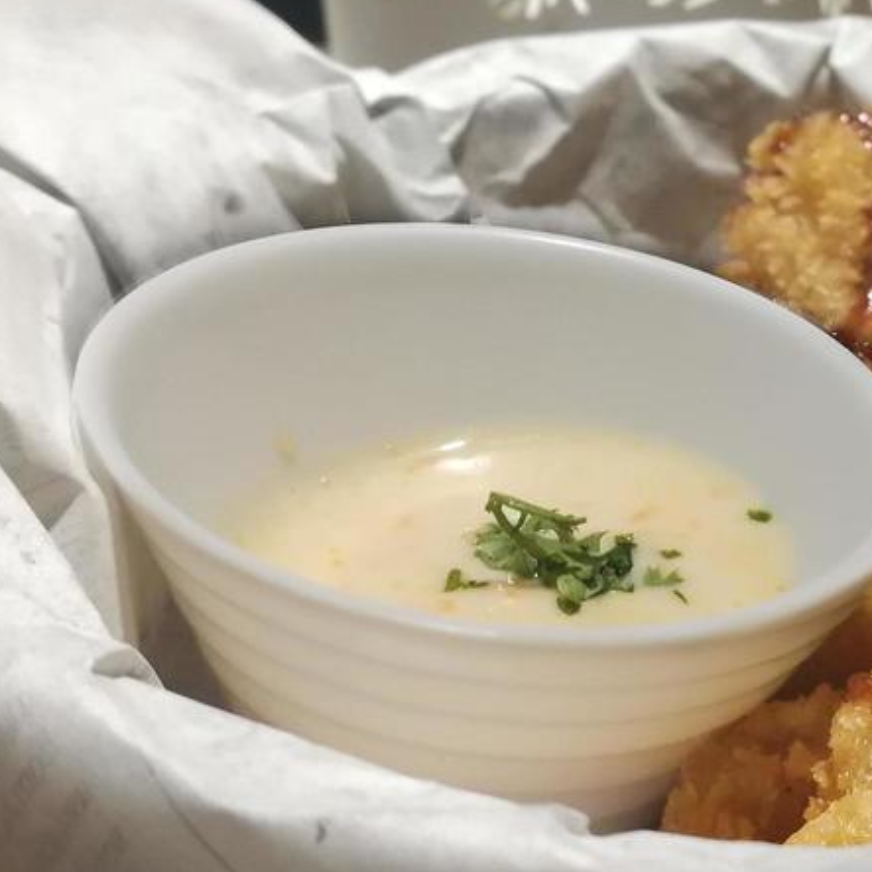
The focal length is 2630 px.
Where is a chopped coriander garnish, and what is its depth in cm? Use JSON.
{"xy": [554, 550], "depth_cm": 26.6}
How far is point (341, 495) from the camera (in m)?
0.282
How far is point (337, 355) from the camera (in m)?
0.287
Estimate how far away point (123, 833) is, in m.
0.188
